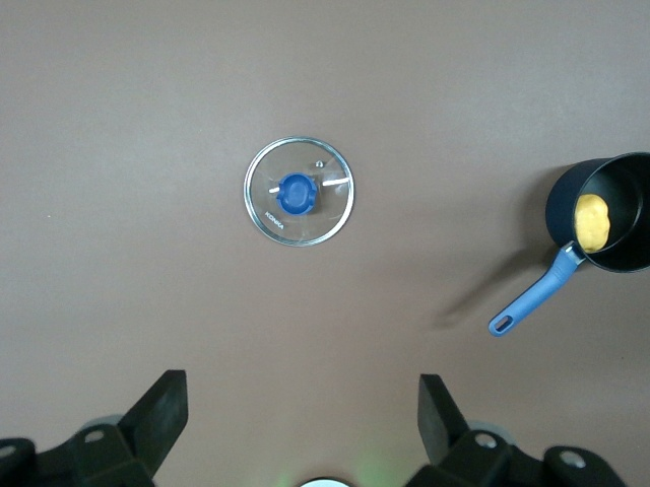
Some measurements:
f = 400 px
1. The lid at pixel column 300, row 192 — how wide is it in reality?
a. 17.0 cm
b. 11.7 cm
a. 17.0 cm
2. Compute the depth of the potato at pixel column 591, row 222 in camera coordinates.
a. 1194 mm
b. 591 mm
b. 591 mm
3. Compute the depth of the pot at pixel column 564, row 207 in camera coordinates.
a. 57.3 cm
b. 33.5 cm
a. 57.3 cm
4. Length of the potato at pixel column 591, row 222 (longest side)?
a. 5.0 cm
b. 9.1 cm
b. 9.1 cm
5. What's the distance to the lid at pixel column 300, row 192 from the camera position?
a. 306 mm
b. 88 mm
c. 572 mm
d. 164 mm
c. 572 mm
